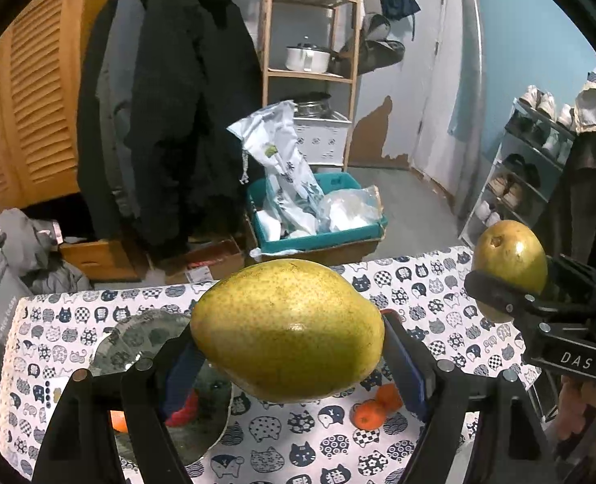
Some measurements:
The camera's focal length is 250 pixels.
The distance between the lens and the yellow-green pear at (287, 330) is 0.08 m.
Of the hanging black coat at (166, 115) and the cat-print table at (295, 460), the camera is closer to the cat-print table.
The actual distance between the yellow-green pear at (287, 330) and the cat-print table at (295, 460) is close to 0.28 m.
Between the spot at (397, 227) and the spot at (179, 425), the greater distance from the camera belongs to the spot at (397, 227).
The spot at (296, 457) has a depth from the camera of 0.22 m.
